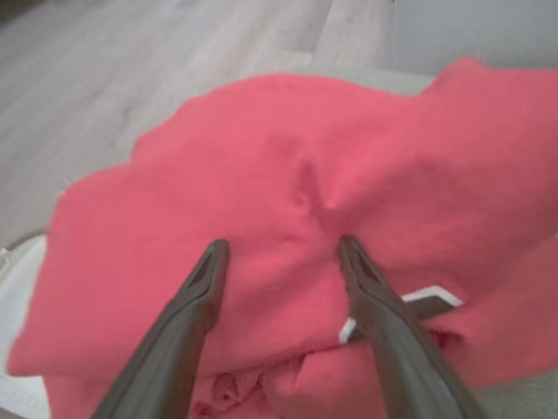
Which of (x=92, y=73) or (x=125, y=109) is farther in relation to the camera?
(x=92, y=73)

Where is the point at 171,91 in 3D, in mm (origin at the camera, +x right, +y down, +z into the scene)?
(-364, -398, 975)

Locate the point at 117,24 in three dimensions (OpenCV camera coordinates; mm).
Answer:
(-759, -867, 1339)

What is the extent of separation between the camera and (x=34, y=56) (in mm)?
1187

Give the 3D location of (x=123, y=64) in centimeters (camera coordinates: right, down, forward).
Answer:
(-59.7, -55.8, 110.1)

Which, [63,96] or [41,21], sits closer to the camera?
[63,96]

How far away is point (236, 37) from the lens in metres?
1.205

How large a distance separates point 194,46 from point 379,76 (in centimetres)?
110.4

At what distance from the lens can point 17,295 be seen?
44.4 cm

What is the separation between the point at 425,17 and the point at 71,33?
152.9 centimetres

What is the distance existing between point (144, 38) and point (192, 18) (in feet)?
0.844

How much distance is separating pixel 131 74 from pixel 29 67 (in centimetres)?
47.3

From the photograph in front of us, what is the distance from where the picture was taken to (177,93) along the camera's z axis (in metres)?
0.965

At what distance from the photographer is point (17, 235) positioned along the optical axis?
0.653 meters

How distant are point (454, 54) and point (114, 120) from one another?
35.70 inches

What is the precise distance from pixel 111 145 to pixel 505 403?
3.126ft

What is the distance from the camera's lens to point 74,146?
82.8cm

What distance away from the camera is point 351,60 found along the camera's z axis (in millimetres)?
1047

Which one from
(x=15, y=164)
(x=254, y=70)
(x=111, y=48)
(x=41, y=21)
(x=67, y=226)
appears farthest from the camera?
(x=41, y=21)

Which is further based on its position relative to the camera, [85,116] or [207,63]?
[207,63]

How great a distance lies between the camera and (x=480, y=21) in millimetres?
425

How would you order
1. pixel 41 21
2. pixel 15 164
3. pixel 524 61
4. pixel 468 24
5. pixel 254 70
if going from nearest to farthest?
pixel 524 61 → pixel 468 24 → pixel 15 164 → pixel 254 70 → pixel 41 21

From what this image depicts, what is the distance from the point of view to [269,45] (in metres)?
1.152
